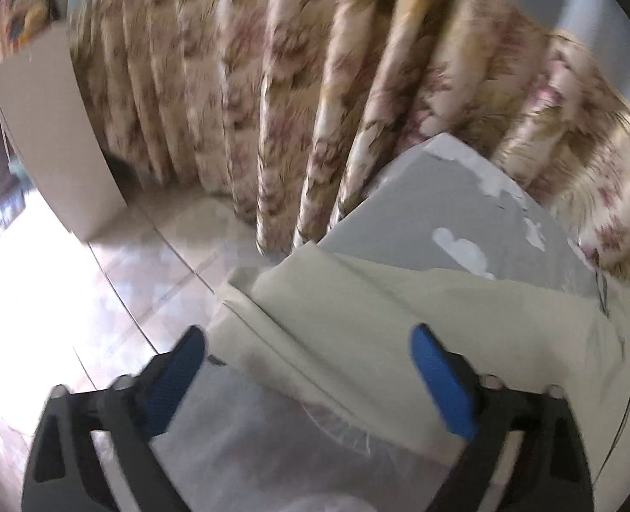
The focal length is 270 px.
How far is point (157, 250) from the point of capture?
0.921 m

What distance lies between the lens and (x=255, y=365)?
0.133 m

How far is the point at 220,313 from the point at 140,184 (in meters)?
1.229

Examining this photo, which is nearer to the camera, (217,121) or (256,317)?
(256,317)

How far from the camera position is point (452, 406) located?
0.068 metres

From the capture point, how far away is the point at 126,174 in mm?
1021

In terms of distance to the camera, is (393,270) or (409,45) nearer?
(393,270)

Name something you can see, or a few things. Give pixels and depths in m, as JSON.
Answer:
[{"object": "bed", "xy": [427, 203], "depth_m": 0.225}]

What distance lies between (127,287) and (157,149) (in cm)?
57.6

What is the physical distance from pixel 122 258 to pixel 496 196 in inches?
46.32

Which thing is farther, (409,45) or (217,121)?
(217,121)

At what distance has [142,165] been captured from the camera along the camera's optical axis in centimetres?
94.7

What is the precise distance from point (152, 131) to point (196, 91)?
34.1 centimetres

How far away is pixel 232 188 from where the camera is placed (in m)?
0.869

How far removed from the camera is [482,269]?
194 mm

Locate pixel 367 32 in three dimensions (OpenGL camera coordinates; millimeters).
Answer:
(79, 325, -282)

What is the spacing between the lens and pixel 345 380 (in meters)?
0.136

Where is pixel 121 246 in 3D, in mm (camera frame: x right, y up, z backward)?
(-806, 40, -903)
